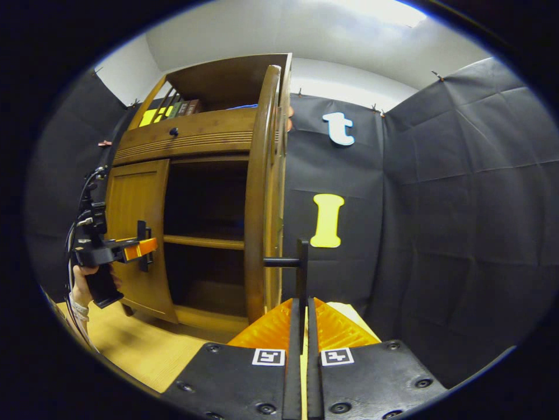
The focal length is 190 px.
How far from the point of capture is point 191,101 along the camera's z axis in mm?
686

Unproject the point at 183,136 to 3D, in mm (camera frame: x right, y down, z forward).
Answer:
(-261, -220, 418)

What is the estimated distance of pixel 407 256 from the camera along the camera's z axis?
2.371 feet

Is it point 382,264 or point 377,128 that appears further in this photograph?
point 377,128

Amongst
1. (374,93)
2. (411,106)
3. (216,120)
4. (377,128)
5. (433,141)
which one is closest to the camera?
(216,120)

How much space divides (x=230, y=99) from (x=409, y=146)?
99.0cm

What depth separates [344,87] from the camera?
114.2 cm

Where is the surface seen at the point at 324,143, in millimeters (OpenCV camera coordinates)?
(249, -441, 996)

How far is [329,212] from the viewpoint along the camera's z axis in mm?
968

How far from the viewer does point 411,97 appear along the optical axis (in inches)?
27.39

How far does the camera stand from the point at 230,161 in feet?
1.376

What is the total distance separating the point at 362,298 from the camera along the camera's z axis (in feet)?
3.106

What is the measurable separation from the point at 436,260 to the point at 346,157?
78.1 cm

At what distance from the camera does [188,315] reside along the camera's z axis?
1.547 feet

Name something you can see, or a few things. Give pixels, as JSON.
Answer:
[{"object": "pale wooden floor", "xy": [131, 343]}]

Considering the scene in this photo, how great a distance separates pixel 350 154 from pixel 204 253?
97.8cm

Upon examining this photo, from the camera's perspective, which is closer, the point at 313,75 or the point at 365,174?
the point at 365,174

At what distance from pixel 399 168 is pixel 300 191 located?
1.888 feet
